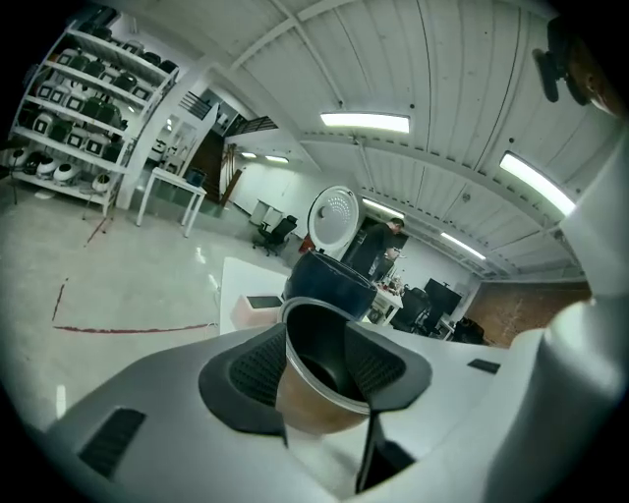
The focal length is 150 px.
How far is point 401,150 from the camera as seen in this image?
180.5 cm

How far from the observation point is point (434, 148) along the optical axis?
1.459 metres

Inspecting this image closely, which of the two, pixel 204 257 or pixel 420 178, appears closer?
pixel 204 257

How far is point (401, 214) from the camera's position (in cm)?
325.3

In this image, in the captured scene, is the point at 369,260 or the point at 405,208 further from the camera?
the point at 405,208

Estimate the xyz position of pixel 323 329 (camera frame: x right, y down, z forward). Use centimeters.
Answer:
(1.8, 16.7, 29.4)

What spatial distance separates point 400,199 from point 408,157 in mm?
1850

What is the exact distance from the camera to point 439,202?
246.0 cm

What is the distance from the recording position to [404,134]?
1568mm

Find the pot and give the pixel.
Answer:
(313, 399)

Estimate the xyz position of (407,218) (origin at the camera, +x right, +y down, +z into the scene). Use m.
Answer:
(2.678, -0.954, 3.877)

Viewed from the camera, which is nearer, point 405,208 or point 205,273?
point 205,273

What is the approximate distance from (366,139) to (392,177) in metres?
1.064

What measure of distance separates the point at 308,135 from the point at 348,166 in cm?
121.2

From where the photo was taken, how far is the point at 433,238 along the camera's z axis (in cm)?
356.2

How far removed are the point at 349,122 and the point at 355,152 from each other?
129.1 centimetres

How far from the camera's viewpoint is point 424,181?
2.236m

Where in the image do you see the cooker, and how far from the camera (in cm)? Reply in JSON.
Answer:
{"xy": [323, 279], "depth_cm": 37.4}

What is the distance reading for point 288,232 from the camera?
3.460 meters
